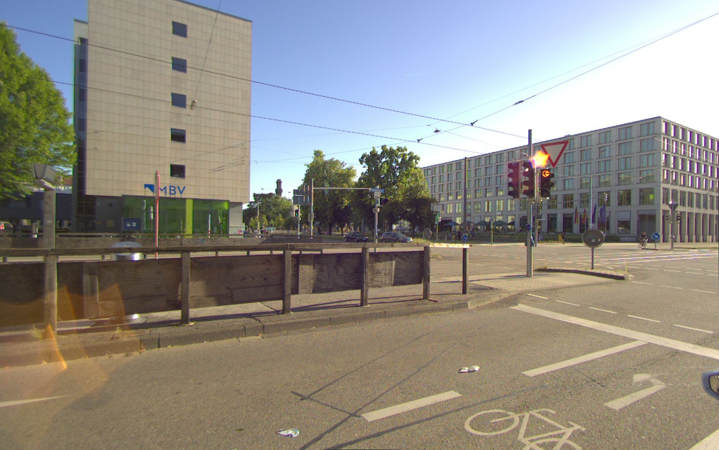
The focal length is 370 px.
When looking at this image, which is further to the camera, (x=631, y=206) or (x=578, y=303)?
(x=631, y=206)

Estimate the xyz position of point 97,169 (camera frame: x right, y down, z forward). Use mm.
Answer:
(-23371, -4932, 32554)

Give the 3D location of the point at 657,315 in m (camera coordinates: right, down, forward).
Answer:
(5.23, 1.49, 6.53)

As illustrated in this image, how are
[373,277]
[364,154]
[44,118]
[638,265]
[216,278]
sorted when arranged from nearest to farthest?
1. [216,278]
2. [373,277]
3. [638,265]
4. [44,118]
5. [364,154]

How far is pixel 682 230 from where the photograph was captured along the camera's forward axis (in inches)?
2975

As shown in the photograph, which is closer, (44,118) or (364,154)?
(44,118)

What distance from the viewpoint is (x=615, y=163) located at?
76.0 m

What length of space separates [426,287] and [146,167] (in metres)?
34.4

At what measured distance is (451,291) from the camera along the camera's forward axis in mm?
8008

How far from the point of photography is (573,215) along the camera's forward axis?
253 ft

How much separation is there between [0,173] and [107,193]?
10.5m

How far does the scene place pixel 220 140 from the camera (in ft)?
124

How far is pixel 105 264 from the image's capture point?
461cm

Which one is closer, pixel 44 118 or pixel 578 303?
pixel 578 303

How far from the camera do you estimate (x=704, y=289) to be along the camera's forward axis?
9458 millimetres

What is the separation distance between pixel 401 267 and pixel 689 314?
5231mm

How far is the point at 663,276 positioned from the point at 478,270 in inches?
223

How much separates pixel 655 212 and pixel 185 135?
264ft

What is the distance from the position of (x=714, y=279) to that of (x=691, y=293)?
3.84m

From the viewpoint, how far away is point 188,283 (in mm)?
5111

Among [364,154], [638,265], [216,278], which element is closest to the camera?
[216,278]

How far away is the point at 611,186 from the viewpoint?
3007 inches

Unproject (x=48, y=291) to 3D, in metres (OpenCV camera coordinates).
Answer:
(-3.65, 0.71, 4.29)
